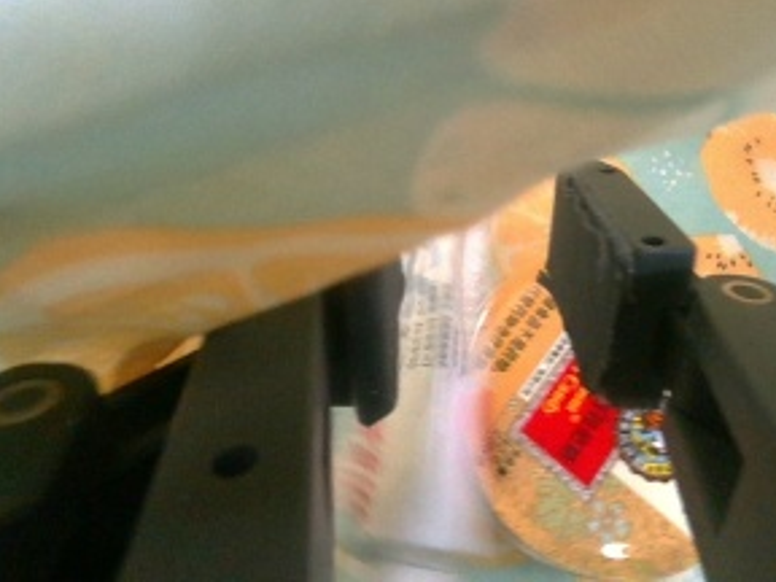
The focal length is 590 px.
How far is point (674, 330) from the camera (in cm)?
8.1
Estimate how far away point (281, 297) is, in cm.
7.8
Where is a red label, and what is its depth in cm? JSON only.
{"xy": [569, 427], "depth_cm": 12.2}
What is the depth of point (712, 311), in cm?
7.5
